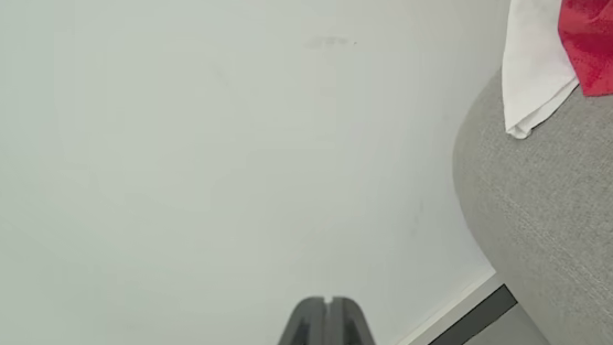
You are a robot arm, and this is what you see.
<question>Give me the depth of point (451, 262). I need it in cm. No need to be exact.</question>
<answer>70 centimeters</answer>
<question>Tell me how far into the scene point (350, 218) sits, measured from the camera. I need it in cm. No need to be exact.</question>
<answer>67 centimeters</answer>
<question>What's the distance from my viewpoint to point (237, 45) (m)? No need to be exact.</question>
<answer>0.60 meters</answer>
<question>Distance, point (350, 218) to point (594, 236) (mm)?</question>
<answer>412 millimeters</answer>
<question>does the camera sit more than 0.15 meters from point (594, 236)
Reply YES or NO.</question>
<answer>YES</answer>
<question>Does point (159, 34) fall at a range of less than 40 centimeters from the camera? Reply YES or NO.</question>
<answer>NO</answer>
